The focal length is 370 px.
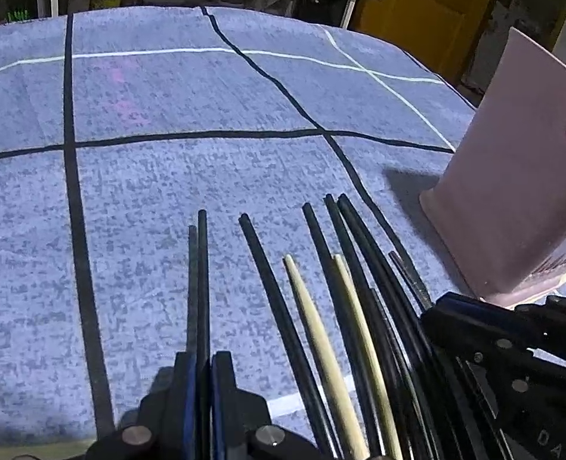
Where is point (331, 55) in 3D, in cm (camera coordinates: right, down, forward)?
(6.9, -21.4, 41.7)

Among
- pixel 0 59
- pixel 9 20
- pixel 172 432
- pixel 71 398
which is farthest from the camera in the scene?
pixel 9 20

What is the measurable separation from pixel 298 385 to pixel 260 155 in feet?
0.450

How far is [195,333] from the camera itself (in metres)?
0.134

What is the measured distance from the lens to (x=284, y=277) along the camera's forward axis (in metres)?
0.165

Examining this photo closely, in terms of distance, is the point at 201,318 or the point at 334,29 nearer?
the point at 201,318

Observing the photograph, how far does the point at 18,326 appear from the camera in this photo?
109 mm

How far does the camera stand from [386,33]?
1.423 meters

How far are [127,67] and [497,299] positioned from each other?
318 mm

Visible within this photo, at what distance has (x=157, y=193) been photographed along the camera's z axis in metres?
0.175

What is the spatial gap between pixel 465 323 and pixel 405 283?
44mm

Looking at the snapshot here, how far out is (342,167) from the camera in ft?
0.771

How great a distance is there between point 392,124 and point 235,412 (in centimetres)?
29.4

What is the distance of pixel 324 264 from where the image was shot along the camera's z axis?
0.580ft

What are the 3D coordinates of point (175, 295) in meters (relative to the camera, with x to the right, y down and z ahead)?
(-0.043, 0.026, 0.142)

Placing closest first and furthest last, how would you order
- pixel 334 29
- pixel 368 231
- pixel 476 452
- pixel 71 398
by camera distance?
pixel 71 398, pixel 476 452, pixel 368 231, pixel 334 29

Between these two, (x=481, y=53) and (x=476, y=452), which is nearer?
(x=476, y=452)

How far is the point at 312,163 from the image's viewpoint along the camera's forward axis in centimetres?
22.9

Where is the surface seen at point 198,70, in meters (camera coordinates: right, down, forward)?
(-0.065, -0.135, 0.283)

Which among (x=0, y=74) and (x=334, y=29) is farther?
(x=334, y=29)

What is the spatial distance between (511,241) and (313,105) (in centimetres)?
17.9

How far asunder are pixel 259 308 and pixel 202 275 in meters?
0.028

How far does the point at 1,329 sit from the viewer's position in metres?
0.105
